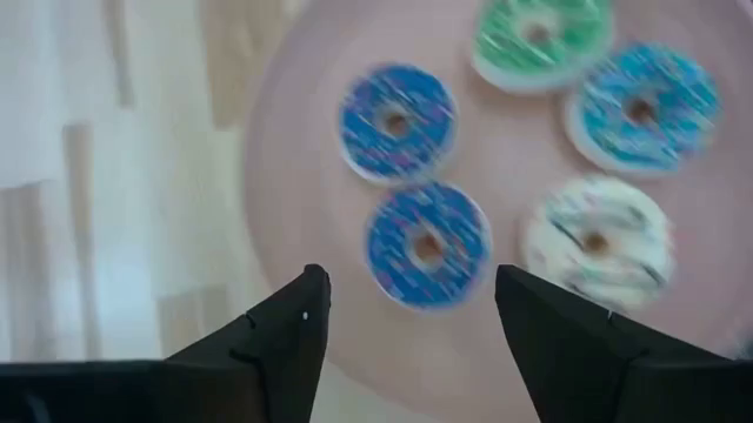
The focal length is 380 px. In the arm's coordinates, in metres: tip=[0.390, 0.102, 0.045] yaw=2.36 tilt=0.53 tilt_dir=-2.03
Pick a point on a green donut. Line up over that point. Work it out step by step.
Green donut: at (541, 40)
Spot straight below the gripper: (425, 276)
Error right in the image ≈ 0.043 m
Error up in the image ≈ 0.081 m
Image right, in the arm's axes = (cos(yaw), sin(yaw)) = (cos(2.36), sin(2.36)) = (-0.710, 0.704)
Image up, in the arm's axes = (-sin(yaw), cos(yaw)) = (-0.704, -0.710)
Move = error right × image right + error up × image up = 0.043 × (-0.710, 0.704) + 0.081 × (-0.704, -0.710) = (-0.088, -0.027) m
Goal = tip + move = (0.390, 0.102) + (-0.088, -0.027) = (0.302, 0.075) m
Length of the move = √((-0.088)² + (-0.027)²) = 0.092 m
Lined up before moving (within 0.02 m)? 0.092 ≥ 0.02, so no
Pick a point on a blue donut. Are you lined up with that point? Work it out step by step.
Blue donut: at (428, 244)
Spot straight below the gripper: (425, 276)
Error right in the image ≈ 0.001 m
Error up in the image ≈ 0.011 m
Image right, in the arm's axes = (cos(yaw), sin(yaw)) = (cos(2.36), sin(2.36)) = (-0.710, 0.704)
Image up, in the arm's axes = (-sin(yaw), cos(yaw)) = (-0.704, -0.710)
Move = error right × image right + error up × image up = 0.001 × (-0.710, 0.704) + 0.011 × (-0.704, -0.710) = (-0.008, -0.007) m
Goal = tip + move = (0.390, 0.102) + (-0.008, -0.007) = (0.382, 0.095) m
Length of the move = √((-0.008)² + (-0.007)²) = 0.011 m
Lined up (within 0.02 m)? 0.011 < 0.02, so yes
